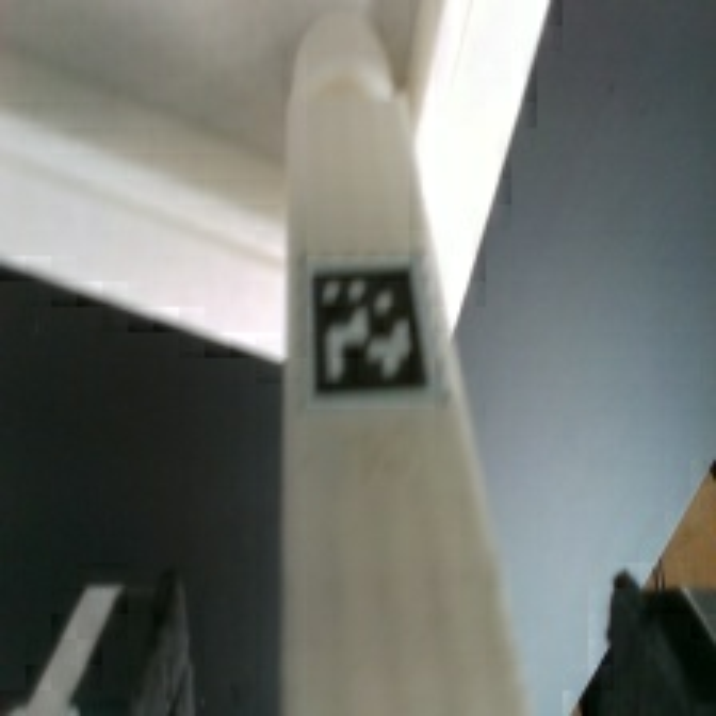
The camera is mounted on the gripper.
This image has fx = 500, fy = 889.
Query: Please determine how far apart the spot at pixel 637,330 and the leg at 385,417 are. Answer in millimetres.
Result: 176 mm
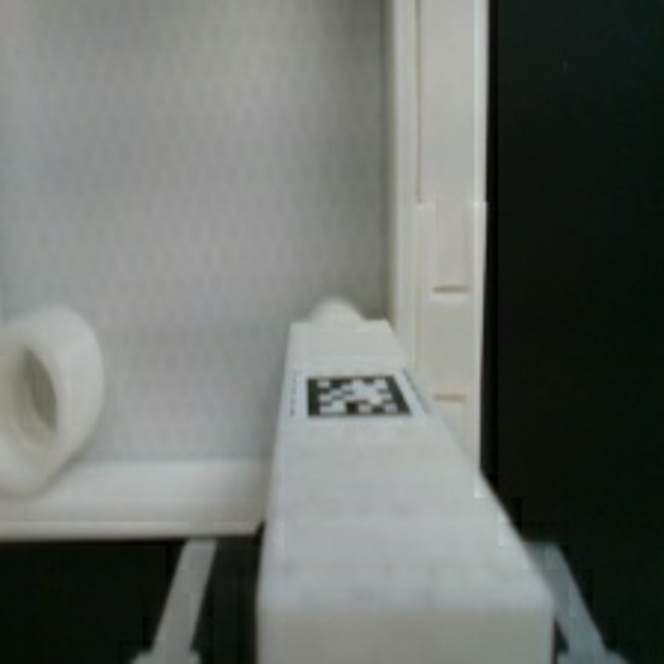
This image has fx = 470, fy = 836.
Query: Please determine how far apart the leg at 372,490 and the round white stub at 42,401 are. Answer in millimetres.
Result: 150 mm
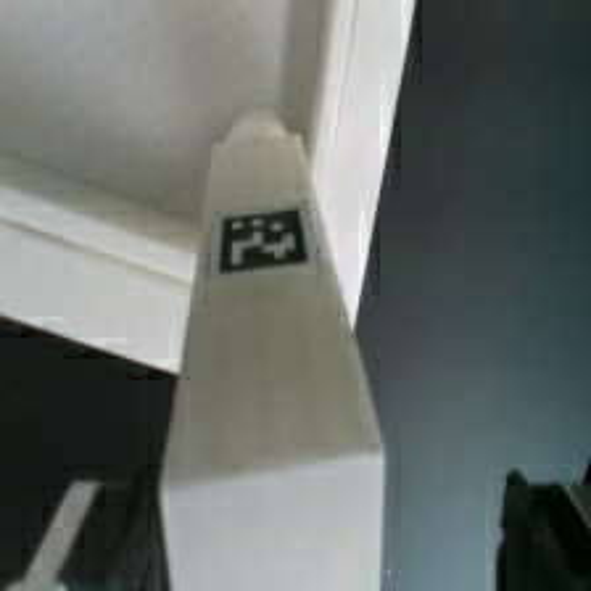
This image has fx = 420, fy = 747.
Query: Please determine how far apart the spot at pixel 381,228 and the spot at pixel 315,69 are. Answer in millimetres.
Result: 53 mm
